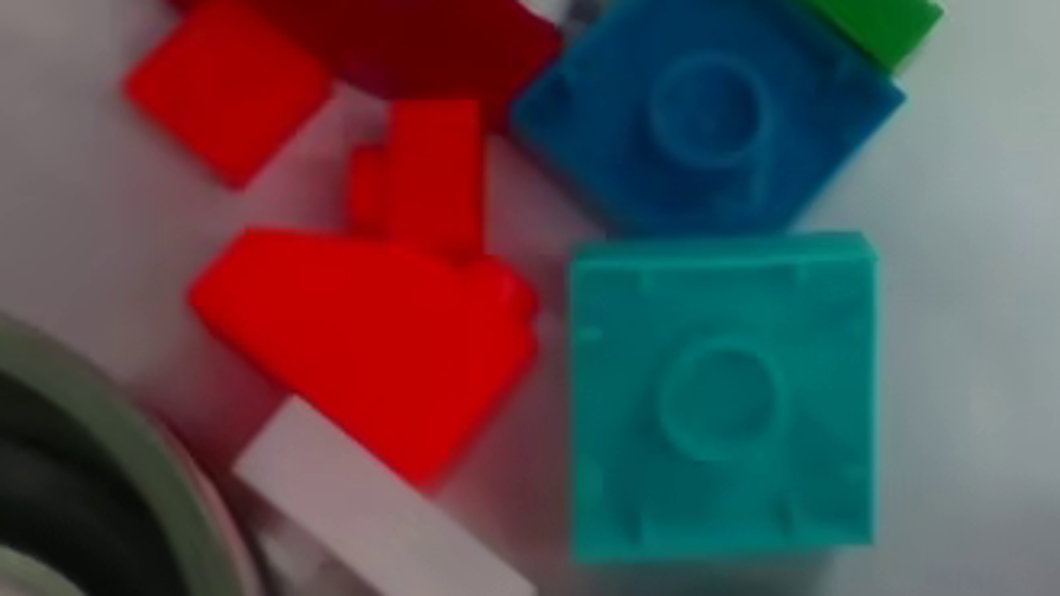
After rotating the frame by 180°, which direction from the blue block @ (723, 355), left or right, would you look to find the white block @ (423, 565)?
right
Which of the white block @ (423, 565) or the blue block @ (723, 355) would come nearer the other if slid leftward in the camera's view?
the blue block
